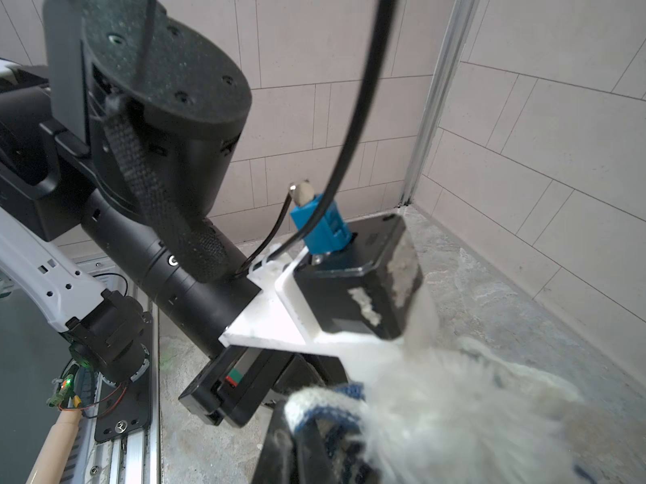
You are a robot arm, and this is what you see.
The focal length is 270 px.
Question: I need the actual distance from the spot at pixel (517, 170) to the striped shirt at (326, 404), not the on-screen one.
Answer: approx 0.691 m

Question: quick q: the spot at pixel (56, 372) under 0.8 m from the cam?
Answer: yes

Question: How far is the striped shirt at (326, 404) from me, looking through this camera?
Answer: Estimated at 0.083 m.

Question: Where along the depth axis is the spot at pixel (90, 117), counting from the camera?
Answer: Estimated at 0.095 m.

Question: what is distance of the spot at pixel (610, 296) to the camera
Answer: Around 0.531 m.

